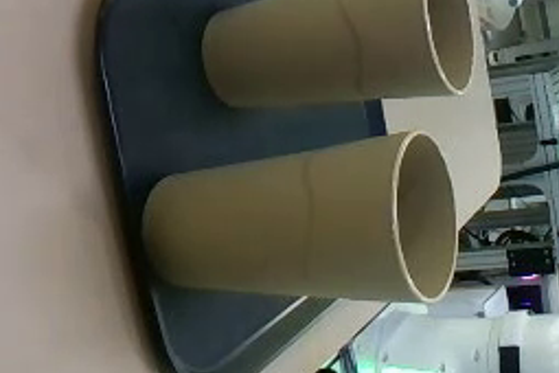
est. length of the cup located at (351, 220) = 0.170 meters
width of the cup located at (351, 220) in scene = 0.070 meters
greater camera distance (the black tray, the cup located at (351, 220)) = the black tray
